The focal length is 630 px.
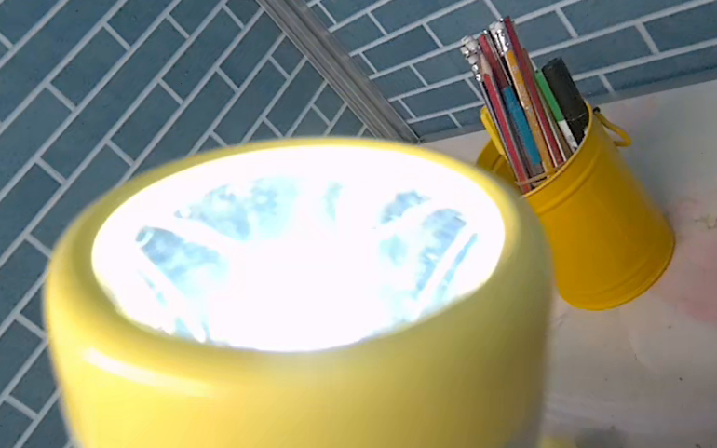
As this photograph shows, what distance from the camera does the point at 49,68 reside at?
647mm

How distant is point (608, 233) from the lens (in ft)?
1.43

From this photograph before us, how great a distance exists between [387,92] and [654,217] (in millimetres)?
463

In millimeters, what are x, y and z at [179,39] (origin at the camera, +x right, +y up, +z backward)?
(-217, 207, -734)

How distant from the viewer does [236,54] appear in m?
0.78

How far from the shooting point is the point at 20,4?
63.0cm

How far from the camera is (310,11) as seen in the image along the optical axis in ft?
2.64

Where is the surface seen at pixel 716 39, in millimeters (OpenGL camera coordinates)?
(304, 149, -556)

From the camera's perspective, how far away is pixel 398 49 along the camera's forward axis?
2.556ft

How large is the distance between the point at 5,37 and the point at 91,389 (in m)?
0.69

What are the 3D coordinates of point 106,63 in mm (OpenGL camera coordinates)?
(-286, 169, -683)

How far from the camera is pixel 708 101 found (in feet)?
1.76

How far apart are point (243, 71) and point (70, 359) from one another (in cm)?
76.1

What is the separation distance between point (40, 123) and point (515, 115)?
19.28 inches

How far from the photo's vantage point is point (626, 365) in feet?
1.42

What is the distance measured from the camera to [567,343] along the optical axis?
47.5 centimetres
